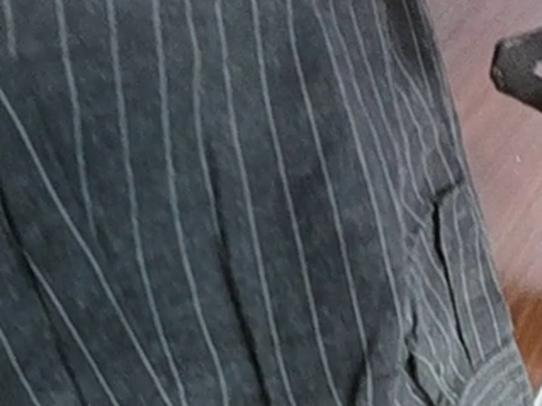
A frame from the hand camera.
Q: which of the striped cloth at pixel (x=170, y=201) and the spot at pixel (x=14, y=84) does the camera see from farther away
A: The striped cloth at pixel (x=170, y=201).
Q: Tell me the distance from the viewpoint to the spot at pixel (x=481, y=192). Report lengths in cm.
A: 29.0 cm.
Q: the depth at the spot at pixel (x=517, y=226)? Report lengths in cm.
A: 32.7 cm.
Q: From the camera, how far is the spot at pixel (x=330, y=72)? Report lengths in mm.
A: 170 mm.
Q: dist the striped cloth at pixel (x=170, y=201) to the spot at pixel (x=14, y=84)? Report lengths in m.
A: 0.048 m.
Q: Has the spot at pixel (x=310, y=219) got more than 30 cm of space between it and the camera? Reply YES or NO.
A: NO.
